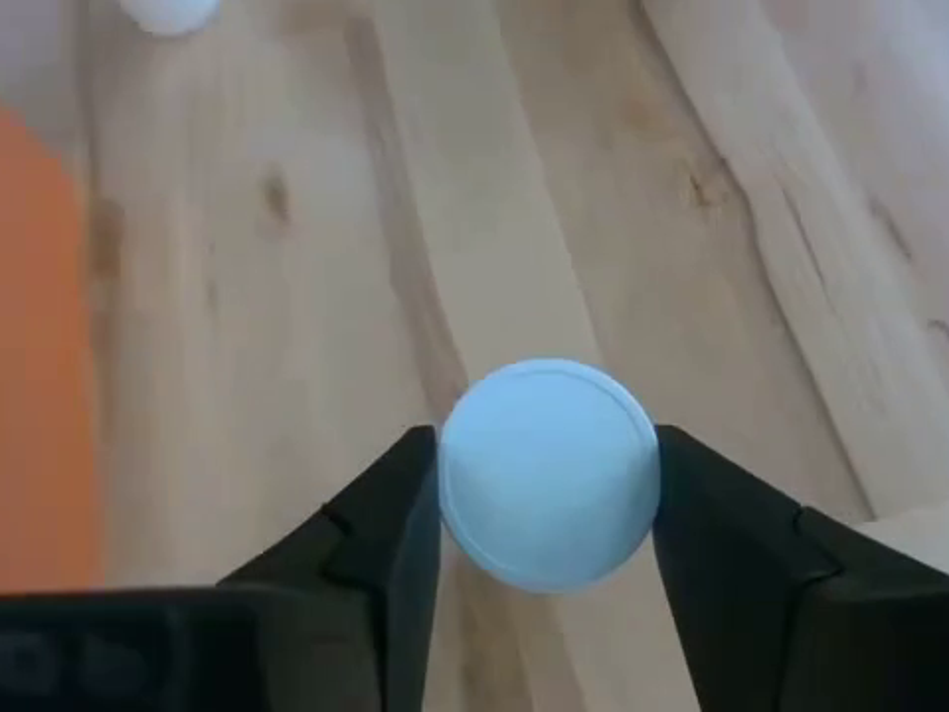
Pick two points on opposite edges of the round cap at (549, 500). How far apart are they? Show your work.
True span ~ 3.6 cm
Edges: (549, 360), (549, 592)
Apparent span = 592 - 360 = 232 px
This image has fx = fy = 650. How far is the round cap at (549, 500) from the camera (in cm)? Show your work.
Depth = focal length * true span / apparent span = 650 * 3.6 / 232 = 10.1 cm
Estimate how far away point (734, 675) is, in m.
0.08
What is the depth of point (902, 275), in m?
0.19
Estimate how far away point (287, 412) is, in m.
0.20
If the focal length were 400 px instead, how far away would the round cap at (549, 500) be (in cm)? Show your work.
Depth = focal length * true span / apparent span = 400 * 3.6 / 232 = 6.2 cm
